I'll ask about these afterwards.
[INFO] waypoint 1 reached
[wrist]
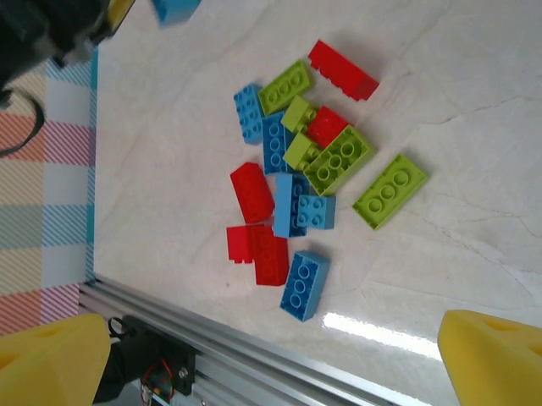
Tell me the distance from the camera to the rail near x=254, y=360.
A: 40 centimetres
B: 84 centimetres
A: 40 centimetres
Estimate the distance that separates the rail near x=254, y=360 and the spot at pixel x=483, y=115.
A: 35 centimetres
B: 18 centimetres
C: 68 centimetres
A: 35 centimetres
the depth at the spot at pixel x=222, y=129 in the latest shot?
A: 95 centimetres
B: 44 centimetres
B: 44 centimetres
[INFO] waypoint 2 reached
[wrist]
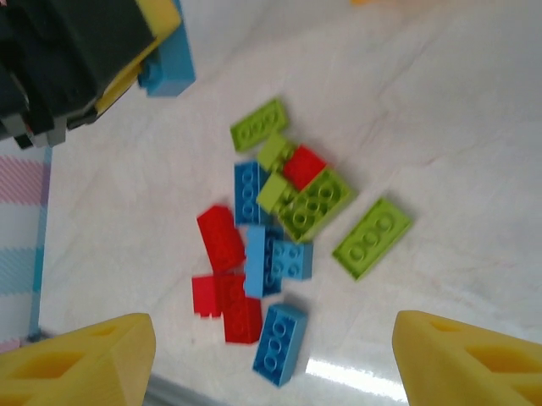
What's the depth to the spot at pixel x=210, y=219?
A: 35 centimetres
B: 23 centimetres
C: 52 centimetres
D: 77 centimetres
A: 35 centimetres
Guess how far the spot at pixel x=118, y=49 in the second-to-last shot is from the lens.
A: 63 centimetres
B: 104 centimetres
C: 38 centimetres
A: 63 centimetres
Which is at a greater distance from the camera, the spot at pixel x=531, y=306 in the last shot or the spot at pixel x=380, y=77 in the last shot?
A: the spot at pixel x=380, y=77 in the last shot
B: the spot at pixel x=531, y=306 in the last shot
A: the spot at pixel x=380, y=77 in the last shot
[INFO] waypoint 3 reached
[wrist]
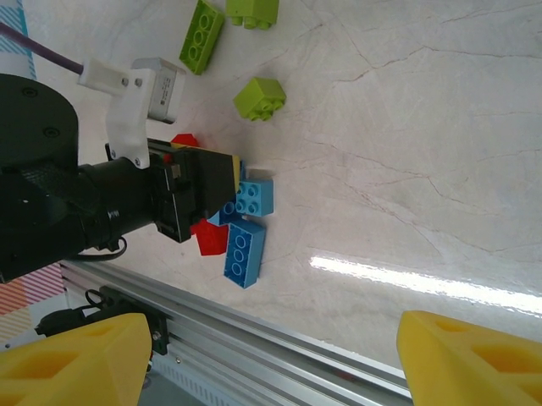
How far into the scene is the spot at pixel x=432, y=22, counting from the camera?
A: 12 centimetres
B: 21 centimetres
B: 21 centimetres
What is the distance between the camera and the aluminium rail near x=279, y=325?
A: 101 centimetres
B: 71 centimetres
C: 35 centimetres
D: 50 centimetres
C: 35 centimetres
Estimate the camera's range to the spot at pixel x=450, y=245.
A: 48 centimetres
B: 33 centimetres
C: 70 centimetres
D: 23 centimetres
D: 23 centimetres
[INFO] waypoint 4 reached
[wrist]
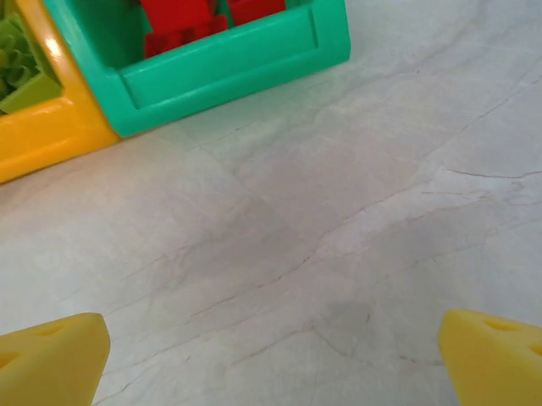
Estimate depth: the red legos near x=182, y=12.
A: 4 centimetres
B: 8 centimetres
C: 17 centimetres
C: 17 centimetres
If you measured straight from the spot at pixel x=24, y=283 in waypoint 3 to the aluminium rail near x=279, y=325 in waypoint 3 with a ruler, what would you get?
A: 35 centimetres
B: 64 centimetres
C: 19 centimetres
B: 64 centimetres
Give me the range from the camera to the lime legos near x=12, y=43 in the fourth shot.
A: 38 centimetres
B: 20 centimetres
B: 20 centimetres
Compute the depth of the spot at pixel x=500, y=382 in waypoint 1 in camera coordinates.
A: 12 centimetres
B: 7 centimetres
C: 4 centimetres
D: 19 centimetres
B: 7 centimetres
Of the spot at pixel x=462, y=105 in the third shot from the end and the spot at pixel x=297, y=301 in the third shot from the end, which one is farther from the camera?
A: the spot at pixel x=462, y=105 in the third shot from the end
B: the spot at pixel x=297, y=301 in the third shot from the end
B: the spot at pixel x=297, y=301 in the third shot from the end
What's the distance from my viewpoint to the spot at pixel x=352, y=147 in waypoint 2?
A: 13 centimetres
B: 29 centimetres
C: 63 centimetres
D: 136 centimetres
B: 29 centimetres
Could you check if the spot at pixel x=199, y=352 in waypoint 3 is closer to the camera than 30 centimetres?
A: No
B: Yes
A: No
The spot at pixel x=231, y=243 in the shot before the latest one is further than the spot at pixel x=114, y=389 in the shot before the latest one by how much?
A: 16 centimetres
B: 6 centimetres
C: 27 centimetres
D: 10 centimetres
C: 27 centimetres
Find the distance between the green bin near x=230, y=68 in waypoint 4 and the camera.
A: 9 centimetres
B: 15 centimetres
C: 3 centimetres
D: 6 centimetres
B: 15 centimetres
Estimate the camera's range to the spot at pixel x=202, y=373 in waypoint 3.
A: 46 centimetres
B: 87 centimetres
A: 46 centimetres
